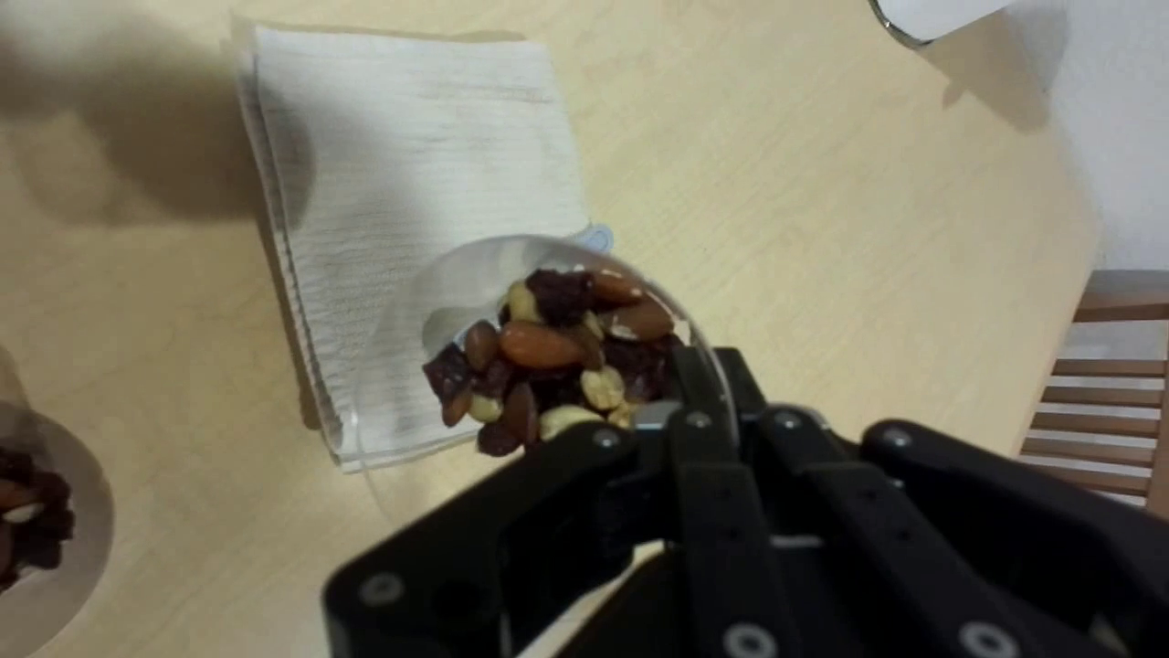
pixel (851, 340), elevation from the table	0.0 centimeters
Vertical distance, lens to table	35.6 centimeters
